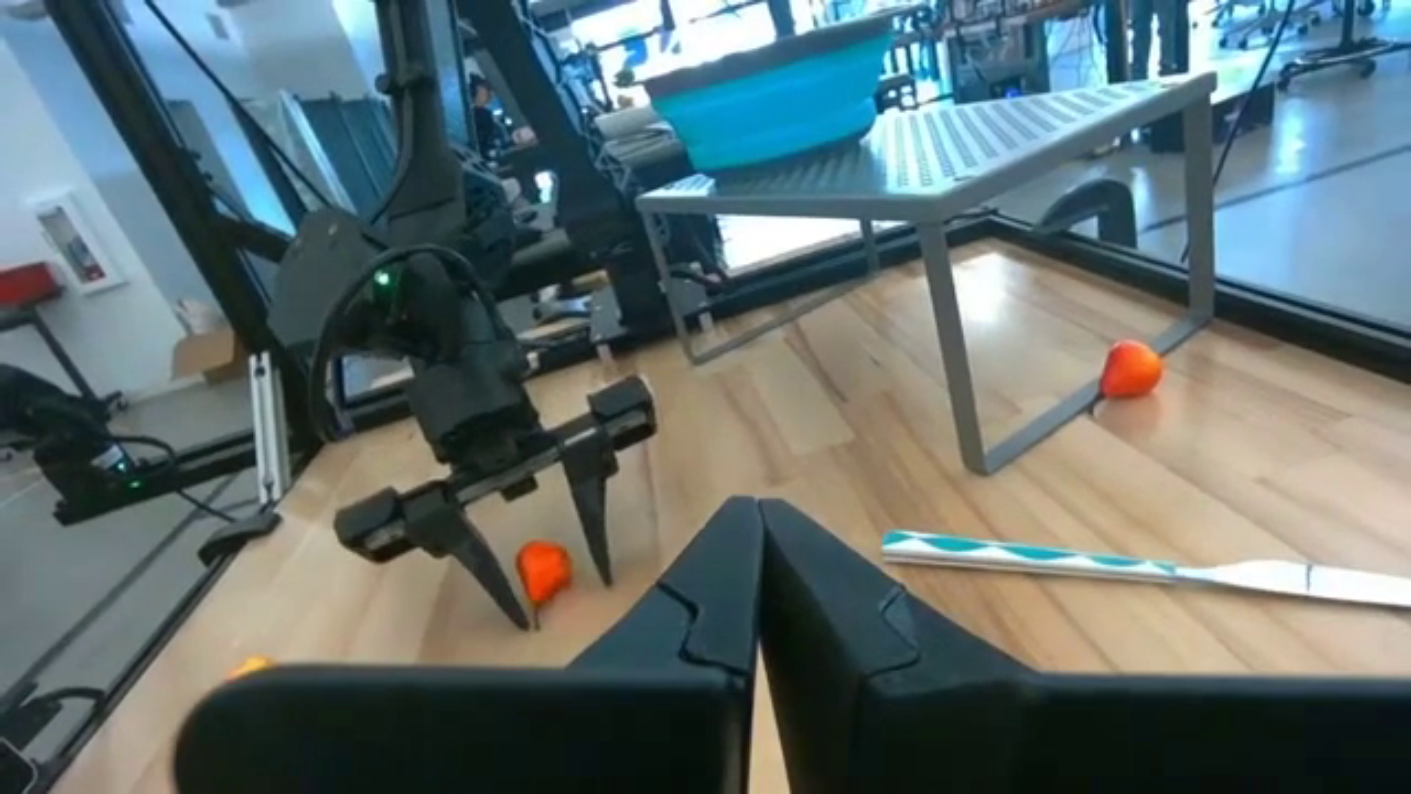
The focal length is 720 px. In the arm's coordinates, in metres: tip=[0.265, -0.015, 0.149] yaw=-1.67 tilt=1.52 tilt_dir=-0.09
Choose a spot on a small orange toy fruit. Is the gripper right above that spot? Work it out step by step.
Small orange toy fruit: pixel (1134, 367)
Spot straight below the gripper: below the image
Offset right in the image: about 0.206 m
Offset up in the image: about 0.285 m
Image right, in the arm's axes = (cos(yaw), sin(yaw)) = (cos(-1.67), sin(-1.67)) = (-0.099, -0.995)
Image up, in the arm's axes = (-sin(yaw), cos(yaw)) = (0.995, -0.099)
Move = offset right * image right + offset up * image up = 0.206 * (-0.099, -0.995) + 0.285 * (0.995, -0.099) = (0.263, -0.233) m
Goal = tip + move = (0.265, -0.015) + (0.263, -0.233) = (0.528, -0.248) m
Distance to move = sqrt(0.263^2 + (-0.233)^2) = 0.351 m
Lined up (within 0.02 m)? 0.351 >= 0.02, so no
